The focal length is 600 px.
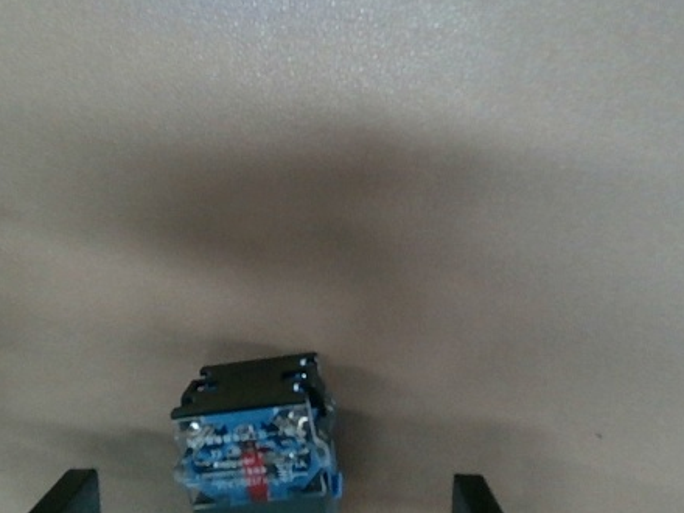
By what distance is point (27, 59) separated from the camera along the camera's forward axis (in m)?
0.139

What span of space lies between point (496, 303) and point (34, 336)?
122 mm

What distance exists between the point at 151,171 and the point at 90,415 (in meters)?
0.072

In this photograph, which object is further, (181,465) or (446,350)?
(446,350)

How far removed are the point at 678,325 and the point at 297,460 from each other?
0.102 m

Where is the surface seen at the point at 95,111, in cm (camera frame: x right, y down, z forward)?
(-5.9, -3.5, 14.2)

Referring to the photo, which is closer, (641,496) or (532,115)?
(532,115)

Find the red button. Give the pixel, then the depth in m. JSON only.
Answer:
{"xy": [263, 478], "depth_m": 0.136}

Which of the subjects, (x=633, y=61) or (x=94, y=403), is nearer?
(x=633, y=61)

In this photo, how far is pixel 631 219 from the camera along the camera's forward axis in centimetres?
14.8

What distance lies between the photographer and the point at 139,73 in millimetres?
140

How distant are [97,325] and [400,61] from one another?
0.102 m

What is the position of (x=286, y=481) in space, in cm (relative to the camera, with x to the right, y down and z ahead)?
(-1.3, 5.2, 13.7)

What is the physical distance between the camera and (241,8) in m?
0.136

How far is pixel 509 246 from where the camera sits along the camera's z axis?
0.150m

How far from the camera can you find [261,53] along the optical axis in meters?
0.139

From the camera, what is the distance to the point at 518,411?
0.532ft

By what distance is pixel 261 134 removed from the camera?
0.144m
